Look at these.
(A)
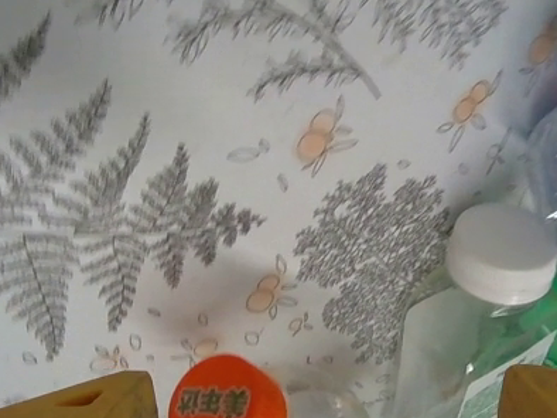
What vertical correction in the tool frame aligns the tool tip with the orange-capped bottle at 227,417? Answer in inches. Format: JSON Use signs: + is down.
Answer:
{"down_in": 1.9}
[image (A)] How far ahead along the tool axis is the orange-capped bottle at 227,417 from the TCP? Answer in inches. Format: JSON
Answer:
{"estimate_in": 1.5}
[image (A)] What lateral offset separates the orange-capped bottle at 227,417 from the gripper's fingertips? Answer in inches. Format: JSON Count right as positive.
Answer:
{"right_in": -1.0}
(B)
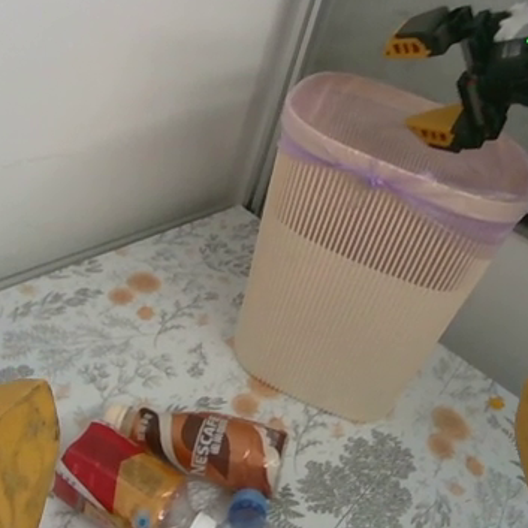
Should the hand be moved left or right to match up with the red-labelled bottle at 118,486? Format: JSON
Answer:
{"estimate": "left"}
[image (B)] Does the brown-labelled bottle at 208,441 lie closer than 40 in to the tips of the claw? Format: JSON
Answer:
{"estimate": true}
